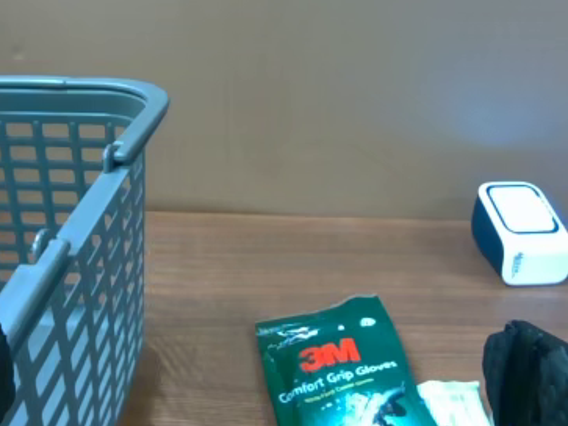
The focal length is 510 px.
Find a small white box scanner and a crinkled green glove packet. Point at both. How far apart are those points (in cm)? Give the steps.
Small white box scanner: pixel (521, 235), depth ≈ 62.1 cm
Crinkled green glove packet: pixel (340, 382), depth ≈ 45.6 cm
Gap in the image plane ≈ 27.4 cm
Depth gap = 62.1 - 45.6 = 16.5 cm
Distance = sqrt(gap in the image plane^2 + depth gap^2) = sqrt(27.4^2 + 16.5^2) = 32.0 cm
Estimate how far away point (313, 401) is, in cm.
44.9
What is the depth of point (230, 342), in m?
0.548
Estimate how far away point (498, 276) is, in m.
0.647
